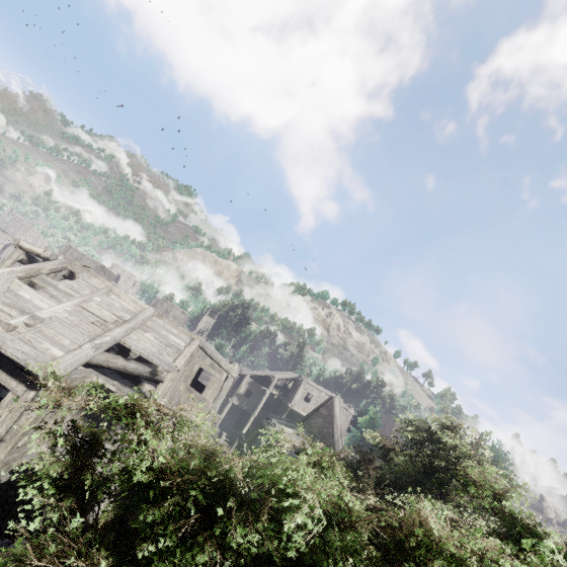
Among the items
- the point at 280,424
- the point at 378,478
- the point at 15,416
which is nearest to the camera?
the point at 15,416

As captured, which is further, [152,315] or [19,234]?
[19,234]

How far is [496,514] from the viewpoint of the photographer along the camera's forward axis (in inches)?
196

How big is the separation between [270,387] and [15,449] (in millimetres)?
26196

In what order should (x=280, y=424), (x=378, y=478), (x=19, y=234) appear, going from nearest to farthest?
(x=378, y=478), (x=280, y=424), (x=19, y=234)

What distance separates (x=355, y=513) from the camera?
4935 mm

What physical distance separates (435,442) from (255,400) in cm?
2715

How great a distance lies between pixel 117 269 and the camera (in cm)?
7591

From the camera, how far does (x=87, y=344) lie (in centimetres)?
1005

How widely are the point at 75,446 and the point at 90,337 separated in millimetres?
7381

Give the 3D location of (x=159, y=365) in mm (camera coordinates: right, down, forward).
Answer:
(-4605, 3030, 11709)

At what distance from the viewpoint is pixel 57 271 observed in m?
13.9

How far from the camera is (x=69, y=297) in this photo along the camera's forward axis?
481 inches

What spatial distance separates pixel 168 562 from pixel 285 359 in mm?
72693

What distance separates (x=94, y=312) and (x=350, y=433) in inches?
1185

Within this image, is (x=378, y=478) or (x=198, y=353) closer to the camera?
(x=378, y=478)

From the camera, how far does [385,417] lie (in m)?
51.0

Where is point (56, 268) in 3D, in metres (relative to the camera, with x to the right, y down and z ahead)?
(-9.93, -0.62, 13.69)

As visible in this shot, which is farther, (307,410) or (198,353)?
(307,410)

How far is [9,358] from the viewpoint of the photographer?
29.5ft

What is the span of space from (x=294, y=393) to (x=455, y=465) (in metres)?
24.2

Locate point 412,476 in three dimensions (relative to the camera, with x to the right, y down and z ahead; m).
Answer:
(4.11, 6.19, 10.43)

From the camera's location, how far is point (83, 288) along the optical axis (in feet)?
43.4
